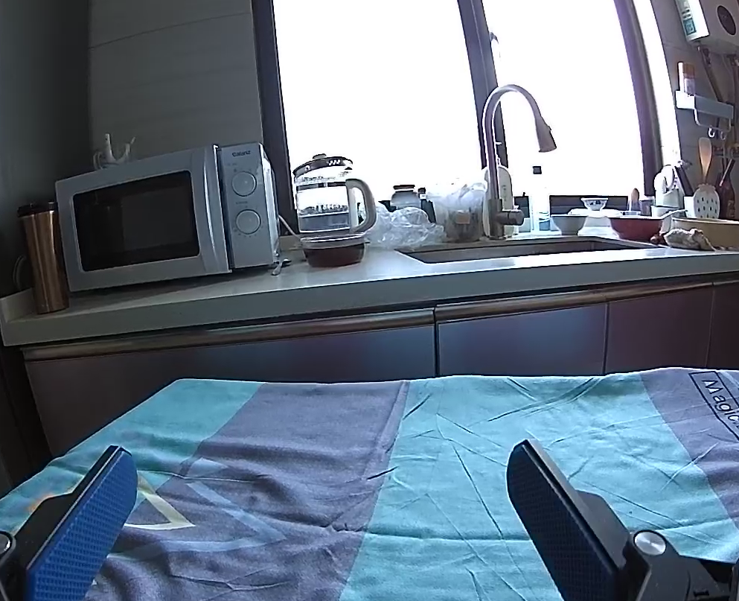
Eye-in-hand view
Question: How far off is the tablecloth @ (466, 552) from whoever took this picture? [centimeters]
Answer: about 23.7 centimeters

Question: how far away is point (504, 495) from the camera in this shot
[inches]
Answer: about 11.3 inches

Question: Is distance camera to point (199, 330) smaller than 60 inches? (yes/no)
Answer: yes

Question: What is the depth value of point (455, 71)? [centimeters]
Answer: about 132.6 centimeters

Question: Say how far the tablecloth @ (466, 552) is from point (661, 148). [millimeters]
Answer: about 1794 millimeters

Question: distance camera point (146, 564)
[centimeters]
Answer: about 22.2 centimeters

